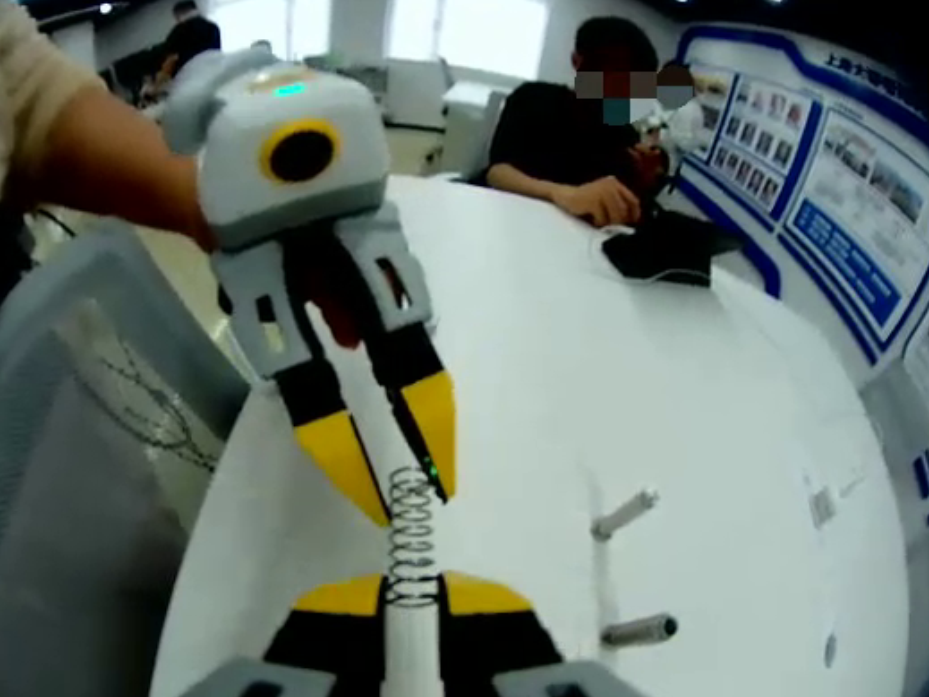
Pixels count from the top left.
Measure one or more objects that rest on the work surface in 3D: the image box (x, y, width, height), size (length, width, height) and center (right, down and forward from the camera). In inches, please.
silver metal rod: [601, 613, 77, 36], [0.6, 0.4, 2.3], [4.0, 5.8, 5.8] in
silver metal rod: [591, 489, 68, 52], [0.5, 0.3, 2.3], [3.8, 3.8, 7.7] in

